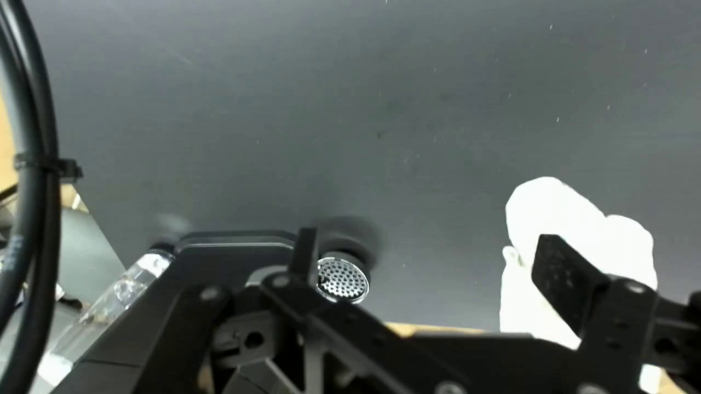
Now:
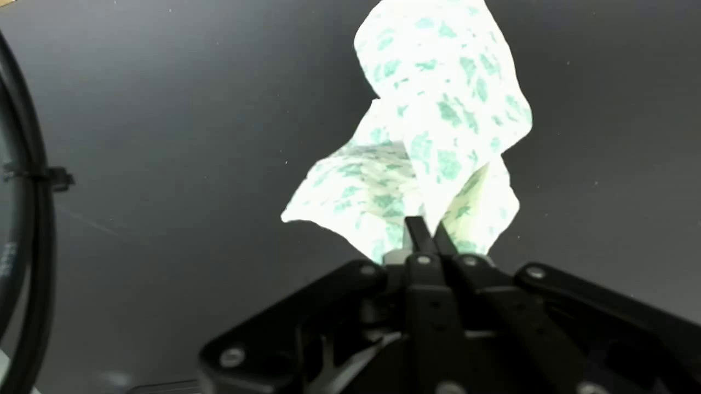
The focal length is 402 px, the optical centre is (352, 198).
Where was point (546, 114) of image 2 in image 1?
out of view
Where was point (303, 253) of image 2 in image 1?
[381, 107]
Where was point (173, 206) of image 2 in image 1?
[261, 40]
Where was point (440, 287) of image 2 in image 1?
on the gripper
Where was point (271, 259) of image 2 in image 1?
[348, 110]
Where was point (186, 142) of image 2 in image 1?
out of view
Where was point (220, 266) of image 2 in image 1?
[295, 113]
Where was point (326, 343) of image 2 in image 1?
on the gripper
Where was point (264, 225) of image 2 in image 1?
[348, 71]
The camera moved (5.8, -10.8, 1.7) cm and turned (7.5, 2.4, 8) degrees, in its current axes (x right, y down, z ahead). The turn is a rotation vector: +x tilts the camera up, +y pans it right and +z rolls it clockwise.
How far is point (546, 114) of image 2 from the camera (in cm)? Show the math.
Same point in image 1: out of view, so can't triangulate
Depth by eye ~ 34.8 cm
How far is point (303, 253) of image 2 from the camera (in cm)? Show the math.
Same point in image 1: (381, 107)
Lens distortion: small
With the camera's turn undone = (381, 107) rotated by (-7.5, -2.4, -8) degrees = (355, 159)
Shift in y = 159 - 253 = -94 px
Pixels from centre = 159 - 198 = -39 px
Depth = (focal length * move down - pixels from centre * move ahead) / shift = (402 * (-10.8) - (-39) * 1.7) / (-94) = (-4341.6 - (-66.3)) / (-94) = -4275.3 / (-94) = 45.5 cm
